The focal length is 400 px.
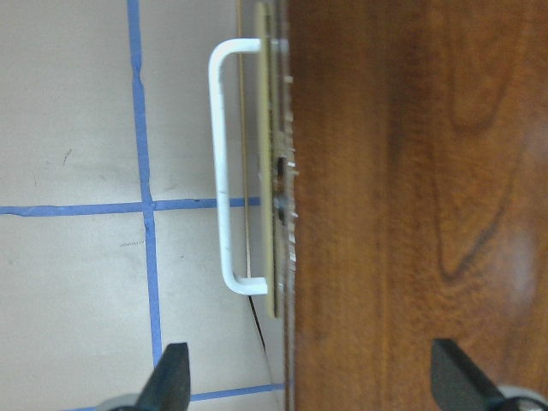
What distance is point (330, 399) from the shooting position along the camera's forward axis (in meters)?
0.25

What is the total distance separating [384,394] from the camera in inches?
10.17

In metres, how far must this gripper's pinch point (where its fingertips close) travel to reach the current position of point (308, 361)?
0.09

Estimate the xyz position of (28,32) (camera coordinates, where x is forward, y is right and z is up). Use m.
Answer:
(0.347, -0.218, 0.153)

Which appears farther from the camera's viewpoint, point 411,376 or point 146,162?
point 146,162

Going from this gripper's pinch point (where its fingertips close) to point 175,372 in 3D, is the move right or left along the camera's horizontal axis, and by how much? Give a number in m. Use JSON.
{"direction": "left", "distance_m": 0.045}

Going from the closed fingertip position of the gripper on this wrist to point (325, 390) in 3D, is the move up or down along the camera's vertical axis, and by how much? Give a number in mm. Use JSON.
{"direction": "down", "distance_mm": 56}

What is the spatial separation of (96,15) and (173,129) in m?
0.12

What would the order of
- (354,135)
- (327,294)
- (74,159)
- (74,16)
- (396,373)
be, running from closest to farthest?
(354,135) < (327,294) < (396,373) < (74,16) < (74,159)

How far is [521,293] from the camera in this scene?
262 mm

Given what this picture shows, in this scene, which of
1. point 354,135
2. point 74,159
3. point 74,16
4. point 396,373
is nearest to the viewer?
point 354,135

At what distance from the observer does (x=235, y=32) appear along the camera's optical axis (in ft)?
1.25

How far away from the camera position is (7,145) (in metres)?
0.37

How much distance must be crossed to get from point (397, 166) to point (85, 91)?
29.9 centimetres

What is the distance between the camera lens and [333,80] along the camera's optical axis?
0.20 meters

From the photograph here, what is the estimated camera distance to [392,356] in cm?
25.2

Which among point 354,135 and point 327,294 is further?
point 327,294

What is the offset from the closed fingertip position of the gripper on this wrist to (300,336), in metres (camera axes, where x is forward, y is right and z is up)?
(0.071, 0.001, -0.018)

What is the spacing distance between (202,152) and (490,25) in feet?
0.90

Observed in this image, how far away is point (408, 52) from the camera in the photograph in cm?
20.3

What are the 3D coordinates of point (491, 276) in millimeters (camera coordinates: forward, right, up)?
(253, 137, -45)

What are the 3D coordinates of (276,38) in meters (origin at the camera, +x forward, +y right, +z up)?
(0.200, 0.000, 0.085)

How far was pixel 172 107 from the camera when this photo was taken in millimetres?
388

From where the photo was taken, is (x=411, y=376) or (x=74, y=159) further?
(x=74, y=159)

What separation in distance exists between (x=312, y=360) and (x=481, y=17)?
0.21m

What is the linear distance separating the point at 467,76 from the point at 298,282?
14.5cm

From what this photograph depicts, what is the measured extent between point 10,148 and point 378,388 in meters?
0.37
